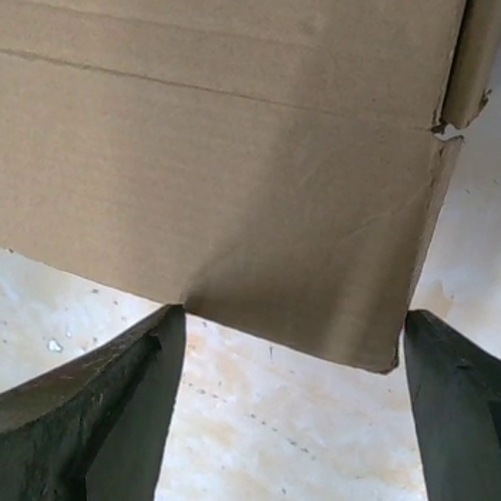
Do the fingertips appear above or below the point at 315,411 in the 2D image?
Above.
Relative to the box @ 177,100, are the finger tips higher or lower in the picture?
Lower.
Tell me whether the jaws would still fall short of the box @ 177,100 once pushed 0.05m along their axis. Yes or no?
No.
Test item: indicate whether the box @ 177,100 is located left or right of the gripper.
Left.
